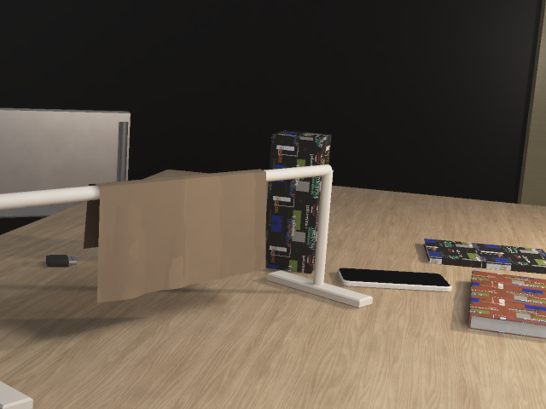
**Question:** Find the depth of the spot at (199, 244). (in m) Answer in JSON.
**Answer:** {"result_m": 0.96}

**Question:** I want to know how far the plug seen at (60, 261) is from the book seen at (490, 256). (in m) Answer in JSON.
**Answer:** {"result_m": 0.69}

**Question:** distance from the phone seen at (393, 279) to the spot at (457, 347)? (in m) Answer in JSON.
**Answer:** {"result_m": 0.26}

